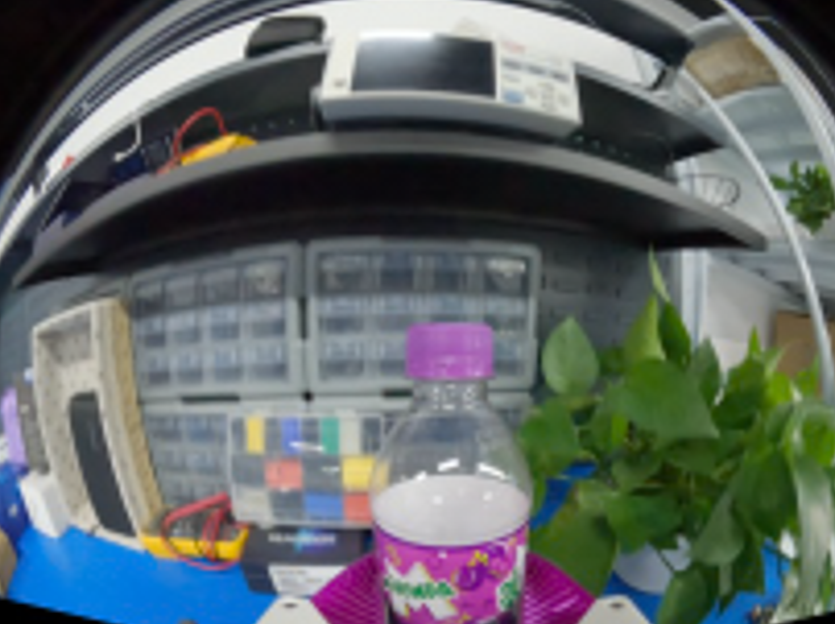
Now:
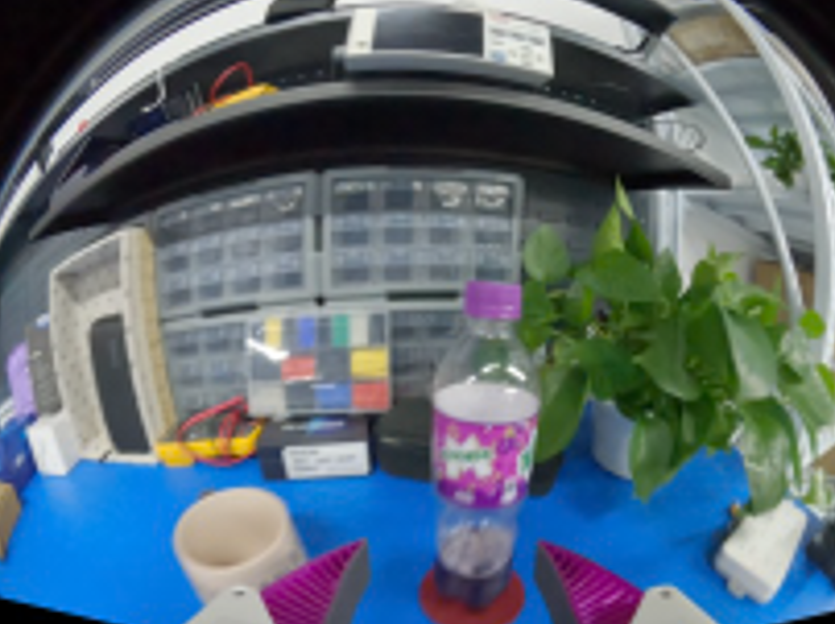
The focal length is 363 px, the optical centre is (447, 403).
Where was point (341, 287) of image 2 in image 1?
[330, 381]
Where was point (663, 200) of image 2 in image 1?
[686, 258]
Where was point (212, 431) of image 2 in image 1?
[196, 530]
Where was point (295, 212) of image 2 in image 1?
[277, 292]
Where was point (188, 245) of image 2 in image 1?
[163, 321]
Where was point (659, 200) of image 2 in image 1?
[682, 259]
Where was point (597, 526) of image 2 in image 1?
out of view
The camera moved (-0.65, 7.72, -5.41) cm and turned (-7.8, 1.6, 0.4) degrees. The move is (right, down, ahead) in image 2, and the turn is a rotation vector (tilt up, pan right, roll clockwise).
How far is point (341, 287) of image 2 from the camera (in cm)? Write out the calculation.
Same point in image 1: (330, 381)
Lens distortion: too large to triangulate
Depth ≈ 45.4 cm
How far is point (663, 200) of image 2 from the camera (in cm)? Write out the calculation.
Same point in image 1: (686, 258)
Lens distortion: too large to triangulate
Depth ≈ 58.5 cm
